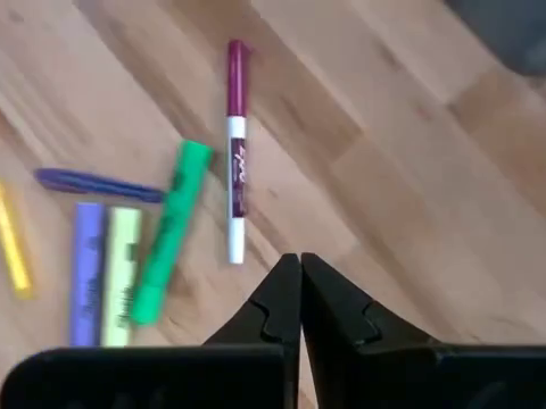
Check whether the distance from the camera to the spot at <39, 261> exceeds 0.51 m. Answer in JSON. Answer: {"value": false}
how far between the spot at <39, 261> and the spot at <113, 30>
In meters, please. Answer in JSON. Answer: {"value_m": 0.17}
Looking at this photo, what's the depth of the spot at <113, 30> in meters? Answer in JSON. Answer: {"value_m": 0.24}
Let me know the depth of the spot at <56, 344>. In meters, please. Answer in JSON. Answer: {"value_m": 0.26}
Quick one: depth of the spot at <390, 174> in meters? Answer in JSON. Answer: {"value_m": 0.22}
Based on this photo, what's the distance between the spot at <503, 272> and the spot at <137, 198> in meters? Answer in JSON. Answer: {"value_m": 0.23}
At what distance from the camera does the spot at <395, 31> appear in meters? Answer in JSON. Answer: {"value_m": 0.22}
